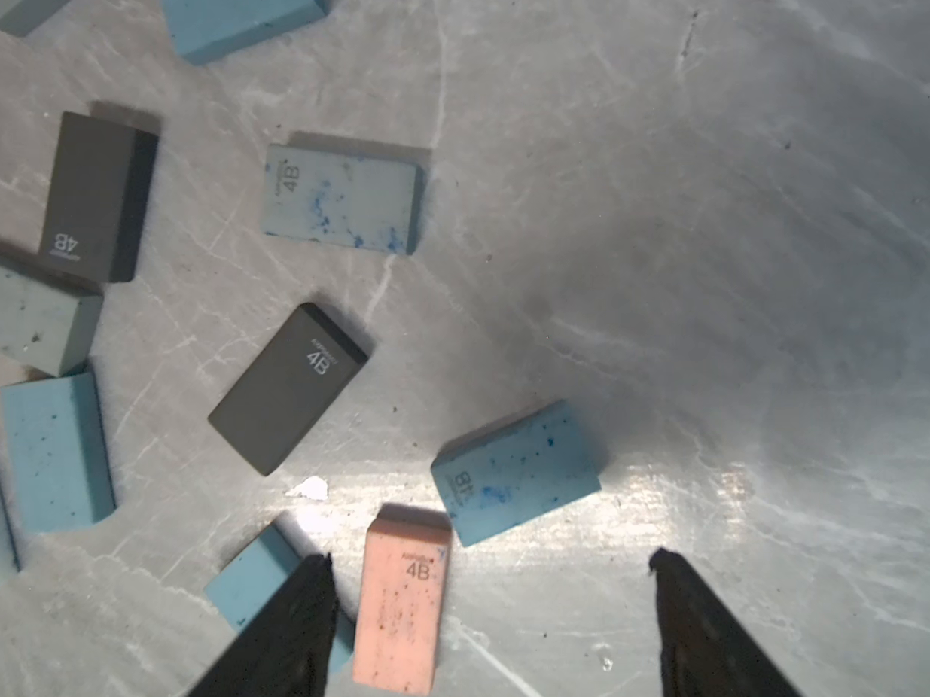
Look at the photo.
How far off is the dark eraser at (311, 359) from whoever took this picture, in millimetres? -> 149
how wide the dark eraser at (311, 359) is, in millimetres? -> 25
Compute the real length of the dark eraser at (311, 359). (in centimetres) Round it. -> 5
